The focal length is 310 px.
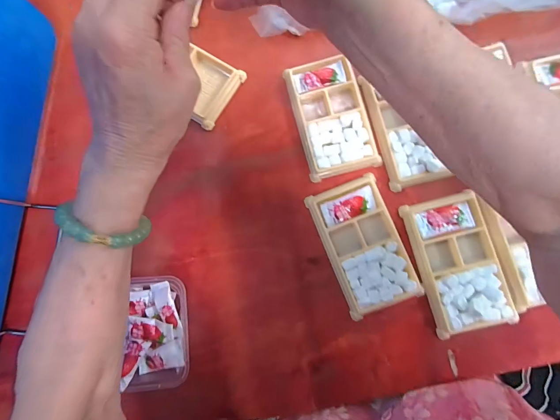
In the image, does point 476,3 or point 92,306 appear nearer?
point 92,306

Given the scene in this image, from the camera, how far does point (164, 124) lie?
0.634ft

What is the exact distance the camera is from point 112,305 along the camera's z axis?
0.705 feet

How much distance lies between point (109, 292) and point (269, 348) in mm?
182

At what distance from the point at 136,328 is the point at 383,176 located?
31.0cm

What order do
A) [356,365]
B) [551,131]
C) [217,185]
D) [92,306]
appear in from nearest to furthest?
[551,131]
[92,306]
[356,365]
[217,185]

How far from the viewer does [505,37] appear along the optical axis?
1.146ft

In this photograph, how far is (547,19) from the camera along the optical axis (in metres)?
0.349

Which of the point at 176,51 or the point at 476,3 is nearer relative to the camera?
the point at 176,51

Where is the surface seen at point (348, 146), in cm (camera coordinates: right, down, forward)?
(7.5, -7.0, 33.9)

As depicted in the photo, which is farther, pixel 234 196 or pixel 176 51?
pixel 234 196

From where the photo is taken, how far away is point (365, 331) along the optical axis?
1.054ft

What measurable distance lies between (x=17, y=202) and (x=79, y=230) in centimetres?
24.5

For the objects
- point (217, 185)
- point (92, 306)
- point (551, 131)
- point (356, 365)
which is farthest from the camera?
point (217, 185)

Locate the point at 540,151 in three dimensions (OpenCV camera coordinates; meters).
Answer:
(0.145, -0.032, 0.171)

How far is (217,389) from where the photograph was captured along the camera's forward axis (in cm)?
33.0

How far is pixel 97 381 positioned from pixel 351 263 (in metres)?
0.241

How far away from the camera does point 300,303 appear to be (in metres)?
0.330

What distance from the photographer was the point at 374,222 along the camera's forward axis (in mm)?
338

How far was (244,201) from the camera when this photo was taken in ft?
1.146

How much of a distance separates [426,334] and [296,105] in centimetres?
28.6

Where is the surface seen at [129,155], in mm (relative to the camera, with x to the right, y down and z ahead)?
(-91, -33, 186)

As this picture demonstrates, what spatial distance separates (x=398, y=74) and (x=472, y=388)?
294 mm
